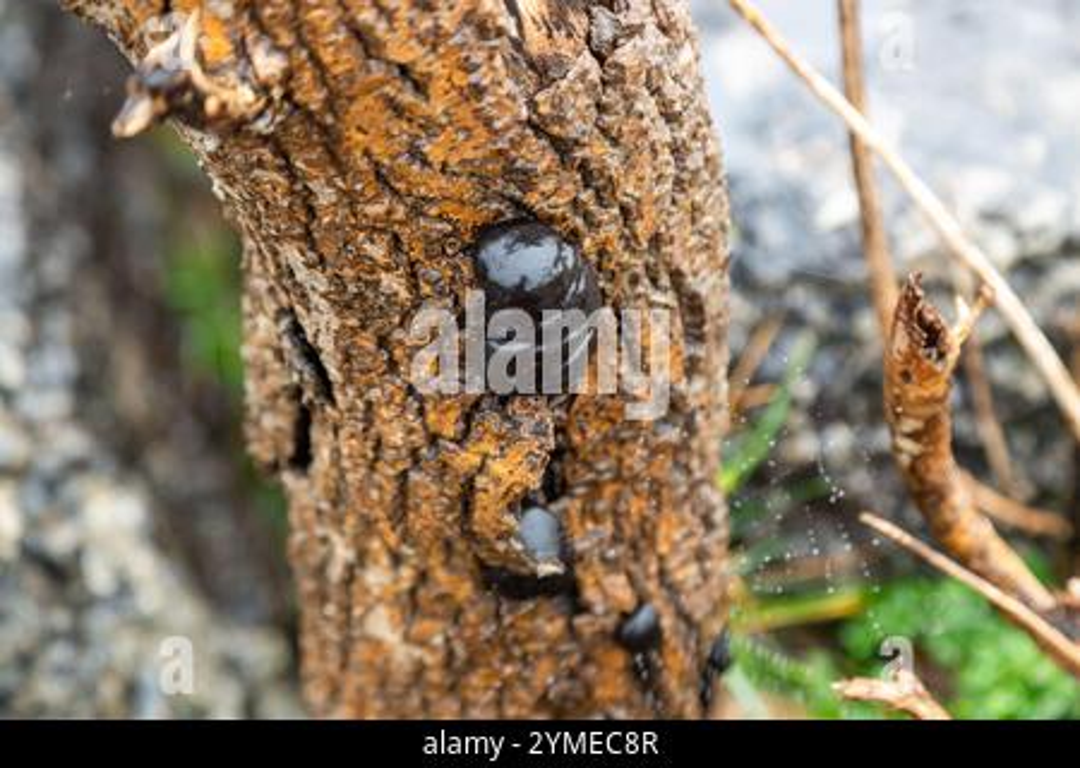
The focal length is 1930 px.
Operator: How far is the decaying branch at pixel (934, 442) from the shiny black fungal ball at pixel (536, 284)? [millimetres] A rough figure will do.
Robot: Roughly 97 millimeters in a straight line.
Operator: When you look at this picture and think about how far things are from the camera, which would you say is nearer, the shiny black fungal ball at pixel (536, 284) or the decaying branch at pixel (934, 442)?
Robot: Should be the shiny black fungal ball.
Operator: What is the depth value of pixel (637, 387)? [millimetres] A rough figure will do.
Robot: Approximately 320 millimeters.
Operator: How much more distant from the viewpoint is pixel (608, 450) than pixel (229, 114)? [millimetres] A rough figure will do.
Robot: 63 millimeters farther.
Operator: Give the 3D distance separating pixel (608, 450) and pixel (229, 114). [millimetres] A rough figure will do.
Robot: I get 96 millimeters.
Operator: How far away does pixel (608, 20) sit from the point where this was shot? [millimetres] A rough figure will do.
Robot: Pixel (608, 20) sits about 289 millimeters away.
